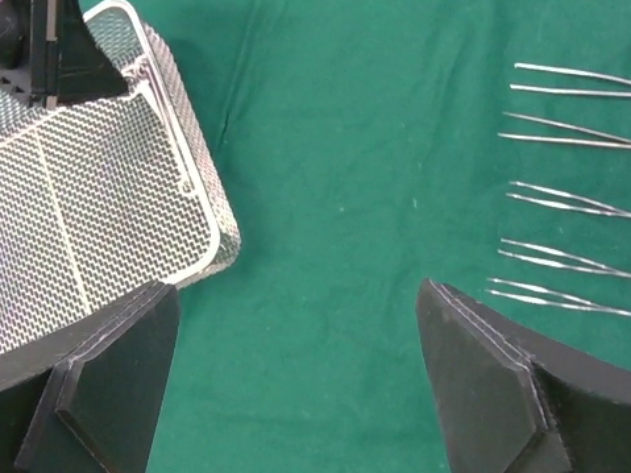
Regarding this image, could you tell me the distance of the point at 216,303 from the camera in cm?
45.2

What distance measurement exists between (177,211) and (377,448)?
262 millimetres

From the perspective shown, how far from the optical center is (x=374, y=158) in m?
0.425

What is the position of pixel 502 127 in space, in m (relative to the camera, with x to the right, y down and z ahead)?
(0.144, -0.084, 0.400)

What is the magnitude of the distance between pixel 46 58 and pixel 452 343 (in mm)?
339

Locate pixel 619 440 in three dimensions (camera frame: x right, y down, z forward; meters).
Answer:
(0.034, 0.022, 0.058)

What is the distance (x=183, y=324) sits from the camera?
1.505ft

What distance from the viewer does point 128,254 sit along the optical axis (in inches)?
18.80

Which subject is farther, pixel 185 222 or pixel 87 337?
pixel 185 222

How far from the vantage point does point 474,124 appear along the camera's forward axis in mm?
406

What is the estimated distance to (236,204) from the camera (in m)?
0.454

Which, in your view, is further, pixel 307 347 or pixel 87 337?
pixel 307 347

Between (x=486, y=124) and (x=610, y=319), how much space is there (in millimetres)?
166

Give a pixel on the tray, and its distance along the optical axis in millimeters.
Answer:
(50, 249), 503 millimeters

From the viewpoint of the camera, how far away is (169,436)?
45.4cm

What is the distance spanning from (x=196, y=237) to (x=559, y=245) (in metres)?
0.293

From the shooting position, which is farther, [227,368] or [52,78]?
[227,368]

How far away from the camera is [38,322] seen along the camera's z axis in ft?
1.637
